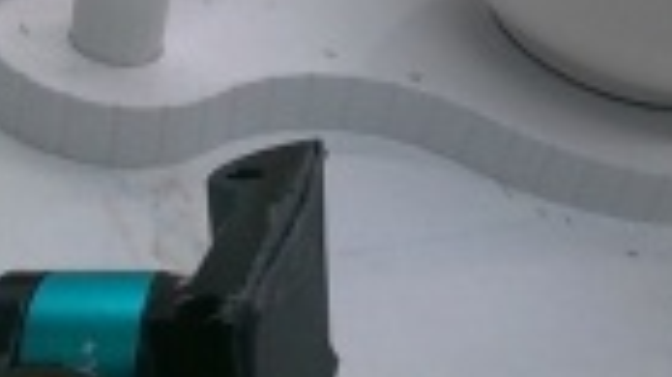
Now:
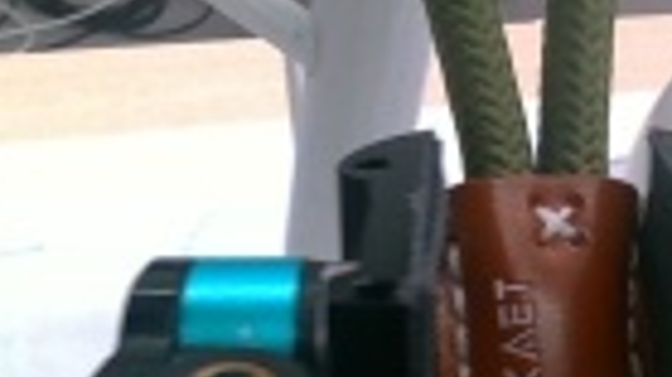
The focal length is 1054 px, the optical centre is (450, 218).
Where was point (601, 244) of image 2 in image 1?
moved
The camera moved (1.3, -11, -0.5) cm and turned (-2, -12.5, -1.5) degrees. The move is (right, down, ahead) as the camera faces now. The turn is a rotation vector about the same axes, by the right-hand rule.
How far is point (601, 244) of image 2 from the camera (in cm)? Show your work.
In image 1: it moved, so can't triangulate
Depth by eye ≈ 10.3 cm
